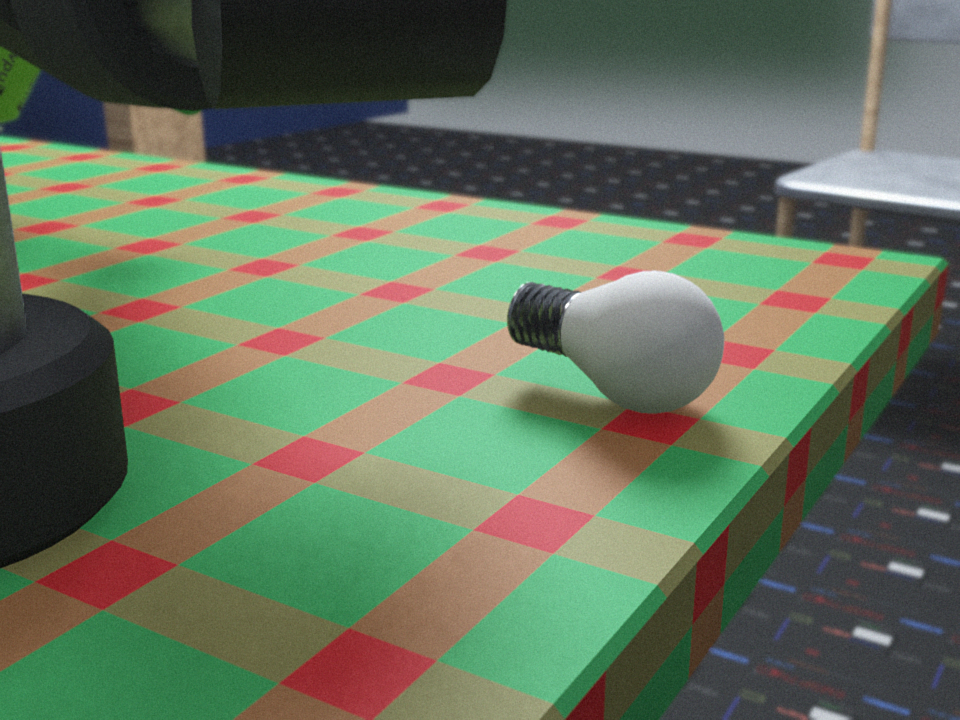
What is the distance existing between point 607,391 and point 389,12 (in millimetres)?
98

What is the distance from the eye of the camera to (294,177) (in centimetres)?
54.8

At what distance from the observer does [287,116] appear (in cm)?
533.9

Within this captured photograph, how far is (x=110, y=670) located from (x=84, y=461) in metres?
0.049

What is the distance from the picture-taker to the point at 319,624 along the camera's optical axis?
7.49 inches

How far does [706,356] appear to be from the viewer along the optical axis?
0.850 ft

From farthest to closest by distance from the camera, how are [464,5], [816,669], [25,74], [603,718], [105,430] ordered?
1. [816,669]
2. [25,74]
3. [464,5]
4. [105,430]
5. [603,718]

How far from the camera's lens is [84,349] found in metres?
0.217

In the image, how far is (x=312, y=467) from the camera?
0.810 feet

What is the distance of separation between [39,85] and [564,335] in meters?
4.499

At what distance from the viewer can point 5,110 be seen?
465 mm

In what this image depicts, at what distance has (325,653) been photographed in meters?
0.182

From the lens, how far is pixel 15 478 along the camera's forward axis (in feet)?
0.658

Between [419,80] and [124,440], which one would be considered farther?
[419,80]

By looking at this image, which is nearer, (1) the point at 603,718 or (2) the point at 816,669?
(1) the point at 603,718

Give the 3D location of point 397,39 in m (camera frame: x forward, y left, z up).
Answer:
(0.245, 0.018, 0.069)

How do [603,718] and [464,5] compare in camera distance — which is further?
[464,5]

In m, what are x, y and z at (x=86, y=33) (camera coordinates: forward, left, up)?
(0.299, 0.103, 0.086)

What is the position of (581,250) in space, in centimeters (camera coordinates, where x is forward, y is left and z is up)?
(41.8, -3.7, 4.0)

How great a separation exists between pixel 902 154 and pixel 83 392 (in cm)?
225.4

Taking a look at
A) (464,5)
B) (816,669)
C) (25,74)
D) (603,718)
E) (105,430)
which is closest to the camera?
(603,718)

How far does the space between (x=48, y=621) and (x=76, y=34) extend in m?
0.174

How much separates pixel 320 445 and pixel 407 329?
0.083 meters
